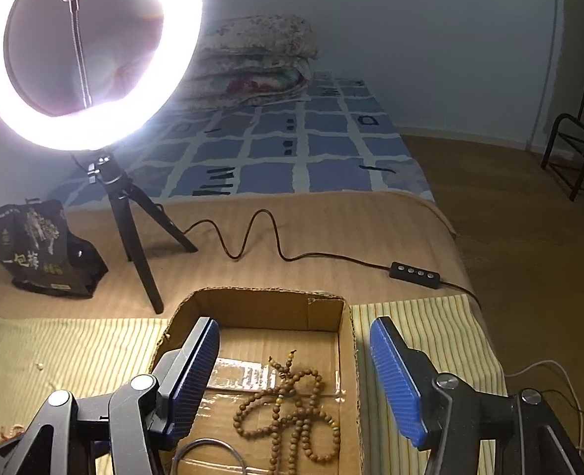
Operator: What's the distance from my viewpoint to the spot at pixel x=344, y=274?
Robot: around 15.5 inches
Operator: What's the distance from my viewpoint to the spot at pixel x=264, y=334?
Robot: around 12.6 inches
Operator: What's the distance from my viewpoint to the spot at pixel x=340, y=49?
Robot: around 49.2 inches
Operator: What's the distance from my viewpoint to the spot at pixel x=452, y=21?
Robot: around 42.0 inches
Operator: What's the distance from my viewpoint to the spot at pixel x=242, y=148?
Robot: around 28.8 inches
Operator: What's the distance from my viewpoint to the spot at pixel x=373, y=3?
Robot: around 42.2 inches
